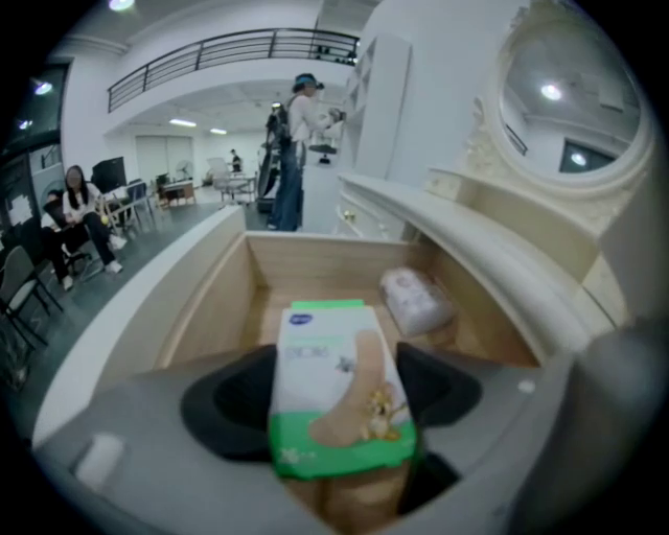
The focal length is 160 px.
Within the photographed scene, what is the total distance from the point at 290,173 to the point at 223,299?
150.6cm

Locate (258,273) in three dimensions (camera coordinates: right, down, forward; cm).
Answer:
(-9.3, 0.6, 18.1)

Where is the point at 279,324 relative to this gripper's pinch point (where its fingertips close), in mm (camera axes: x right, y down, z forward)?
(-69, 8, 52)

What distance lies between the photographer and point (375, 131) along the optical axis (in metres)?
0.842

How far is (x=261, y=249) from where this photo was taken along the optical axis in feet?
0.533

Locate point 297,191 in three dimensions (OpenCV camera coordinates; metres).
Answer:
(-0.363, -0.733, 1.410)

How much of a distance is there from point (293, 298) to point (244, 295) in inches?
2.35

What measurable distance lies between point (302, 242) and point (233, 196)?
2777mm

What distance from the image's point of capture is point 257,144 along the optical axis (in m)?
4.395

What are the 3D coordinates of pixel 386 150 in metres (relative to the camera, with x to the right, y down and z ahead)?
(0.356, -0.819, 0.929)

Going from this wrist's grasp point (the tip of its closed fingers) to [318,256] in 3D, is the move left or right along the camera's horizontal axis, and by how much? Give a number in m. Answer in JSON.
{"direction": "left", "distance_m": 0.027}

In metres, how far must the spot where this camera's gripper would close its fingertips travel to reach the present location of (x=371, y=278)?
0.114

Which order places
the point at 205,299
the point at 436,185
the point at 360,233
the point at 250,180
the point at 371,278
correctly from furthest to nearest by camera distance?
the point at 250,180 → the point at 436,185 → the point at 360,233 → the point at 371,278 → the point at 205,299

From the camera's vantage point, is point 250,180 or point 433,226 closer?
point 433,226

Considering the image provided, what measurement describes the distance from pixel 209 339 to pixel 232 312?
0.131 feet

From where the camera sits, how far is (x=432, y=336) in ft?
0.548

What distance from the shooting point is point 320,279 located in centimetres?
20.0

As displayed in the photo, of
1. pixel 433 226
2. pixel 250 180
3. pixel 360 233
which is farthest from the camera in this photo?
pixel 250 180

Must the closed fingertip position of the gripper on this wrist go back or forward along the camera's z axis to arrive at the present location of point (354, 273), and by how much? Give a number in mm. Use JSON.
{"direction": "forward", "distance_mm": 90}

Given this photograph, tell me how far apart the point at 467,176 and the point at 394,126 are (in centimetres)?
89.7

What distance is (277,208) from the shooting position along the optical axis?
152.8cm

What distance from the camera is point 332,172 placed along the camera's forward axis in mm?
989

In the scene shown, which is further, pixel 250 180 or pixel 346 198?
pixel 250 180

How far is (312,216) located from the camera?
1166 millimetres

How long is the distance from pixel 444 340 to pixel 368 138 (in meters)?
1.189

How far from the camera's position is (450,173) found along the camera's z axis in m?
0.365
